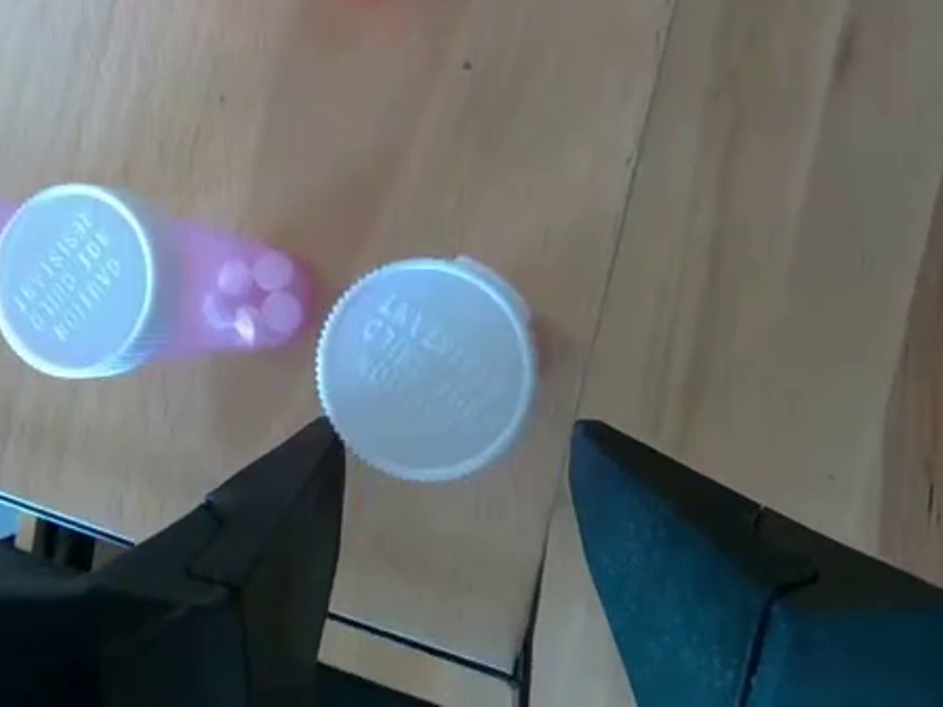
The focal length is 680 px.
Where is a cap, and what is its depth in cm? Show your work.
Pixel: (78, 310)
Edges: (81, 186), (81, 377)
Apparent span = 377 - 186 = 191 px
Actual span ≈ 2.6 cm
Depth = focal length * actual span / apparent span = 680 * 2.6 / 191 = 9.3 cm
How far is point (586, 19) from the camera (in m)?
0.134
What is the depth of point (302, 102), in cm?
14.9
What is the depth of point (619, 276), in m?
0.273
